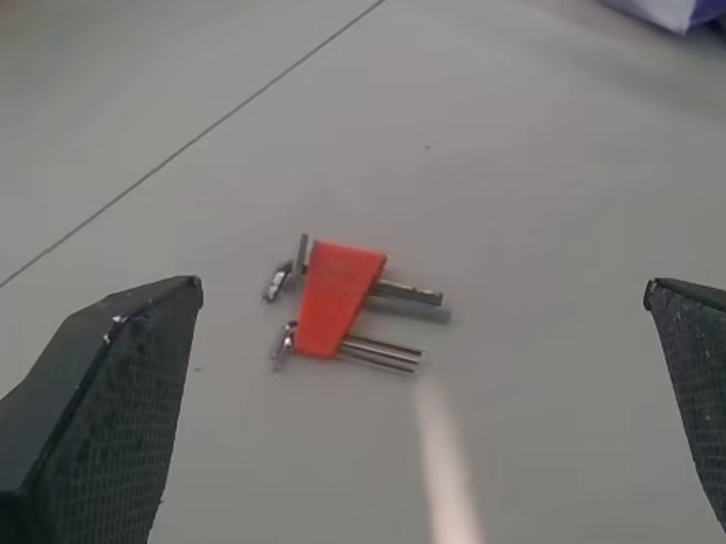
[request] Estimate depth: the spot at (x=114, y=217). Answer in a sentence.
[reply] It's roughly 0.281 meters from the lens.
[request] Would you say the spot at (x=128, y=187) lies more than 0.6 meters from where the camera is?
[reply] nope
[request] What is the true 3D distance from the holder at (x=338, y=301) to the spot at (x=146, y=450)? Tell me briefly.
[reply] ~0.165 meters
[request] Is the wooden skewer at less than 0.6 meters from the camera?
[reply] This image doesn't seem to have a wooden skewer in it.
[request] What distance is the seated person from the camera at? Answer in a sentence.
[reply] The camera can't see the seated person from here.
